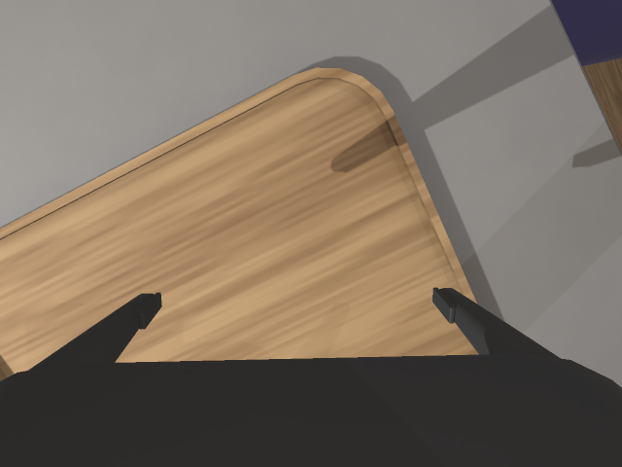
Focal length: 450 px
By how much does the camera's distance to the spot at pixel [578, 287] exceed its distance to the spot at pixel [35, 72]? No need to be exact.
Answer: 3 cm more distance.
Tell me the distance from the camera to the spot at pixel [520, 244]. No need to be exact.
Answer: It's roughly 23 cm from the lens.
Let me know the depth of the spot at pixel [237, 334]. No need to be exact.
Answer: 23 cm or so.
